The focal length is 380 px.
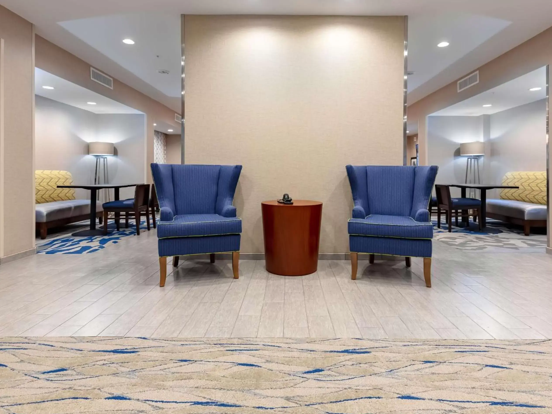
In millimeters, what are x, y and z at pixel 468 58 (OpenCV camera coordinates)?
(3061, -2369, 5900)

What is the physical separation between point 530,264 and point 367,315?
264cm

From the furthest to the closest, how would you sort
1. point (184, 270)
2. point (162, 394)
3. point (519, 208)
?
point (519, 208)
point (184, 270)
point (162, 394)

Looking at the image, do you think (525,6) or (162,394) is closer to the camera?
(162,394)

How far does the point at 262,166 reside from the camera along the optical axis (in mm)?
4397

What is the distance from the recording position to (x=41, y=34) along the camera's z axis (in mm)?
5100

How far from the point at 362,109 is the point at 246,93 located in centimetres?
136

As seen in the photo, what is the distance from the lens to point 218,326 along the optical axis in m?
2.36

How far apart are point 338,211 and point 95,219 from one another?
4485 millimetres

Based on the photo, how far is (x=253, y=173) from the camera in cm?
440

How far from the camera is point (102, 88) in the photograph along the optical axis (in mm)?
7061

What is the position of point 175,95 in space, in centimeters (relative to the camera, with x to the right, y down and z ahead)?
(-238, -263, 900)

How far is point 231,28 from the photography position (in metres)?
4.37

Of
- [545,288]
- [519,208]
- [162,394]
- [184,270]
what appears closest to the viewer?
[162,394]

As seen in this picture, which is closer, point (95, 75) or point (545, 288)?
point (545, 288)

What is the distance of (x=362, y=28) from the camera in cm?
434

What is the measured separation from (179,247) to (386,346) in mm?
2056

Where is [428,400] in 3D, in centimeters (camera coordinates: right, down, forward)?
(62, 79, 150)

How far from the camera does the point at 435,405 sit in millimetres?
1461

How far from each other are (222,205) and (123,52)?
3582 millimetres

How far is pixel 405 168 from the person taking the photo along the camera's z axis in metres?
4.01

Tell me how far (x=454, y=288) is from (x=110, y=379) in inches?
107
